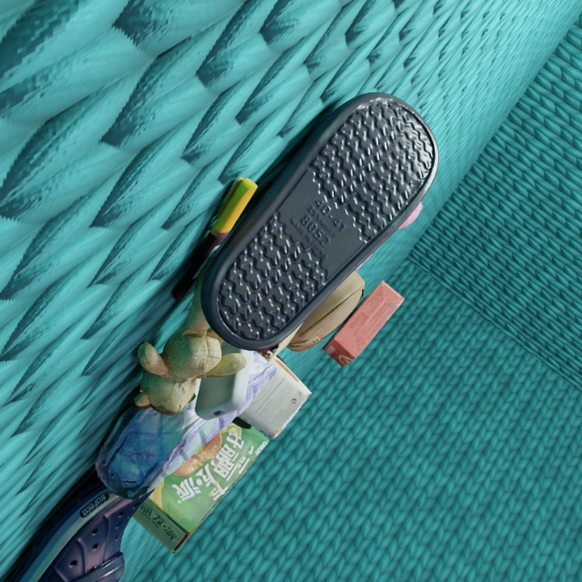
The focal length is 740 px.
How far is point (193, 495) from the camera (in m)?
1.09
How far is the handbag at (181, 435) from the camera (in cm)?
78.8
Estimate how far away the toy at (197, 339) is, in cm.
64.0
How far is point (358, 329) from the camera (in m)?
1.06
